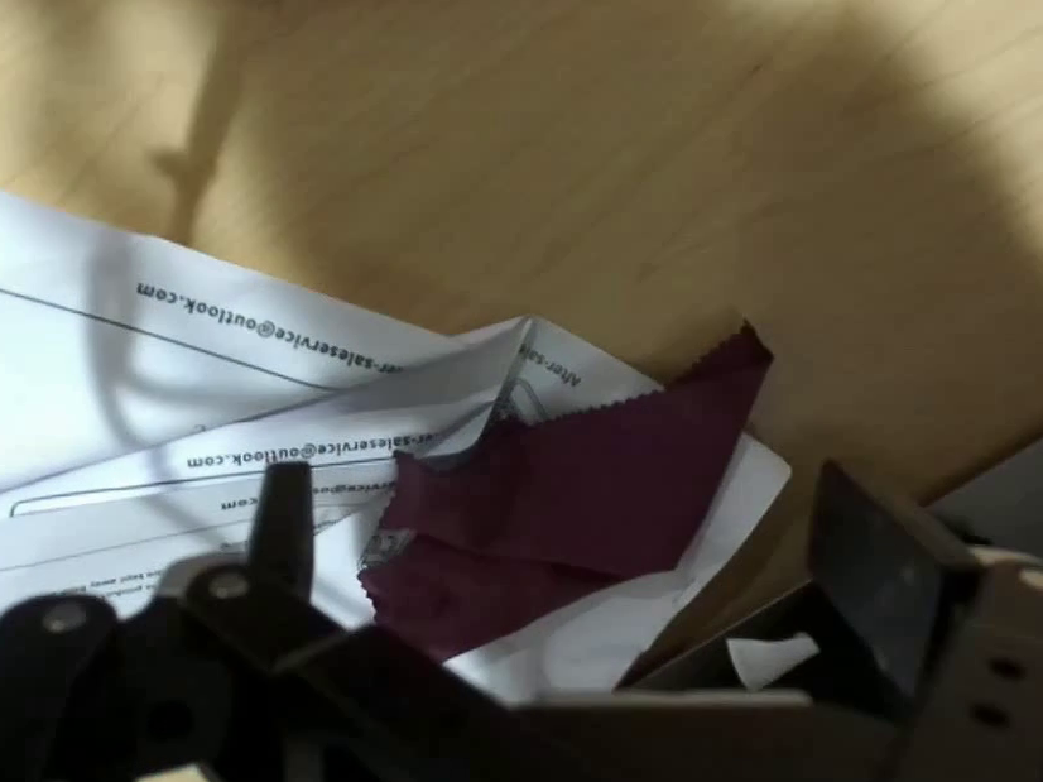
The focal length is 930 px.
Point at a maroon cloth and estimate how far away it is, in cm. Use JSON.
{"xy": [566, 513], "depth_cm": 30.0}
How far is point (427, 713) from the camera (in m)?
0.09
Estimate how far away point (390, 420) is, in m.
0.28
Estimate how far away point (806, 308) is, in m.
0.29
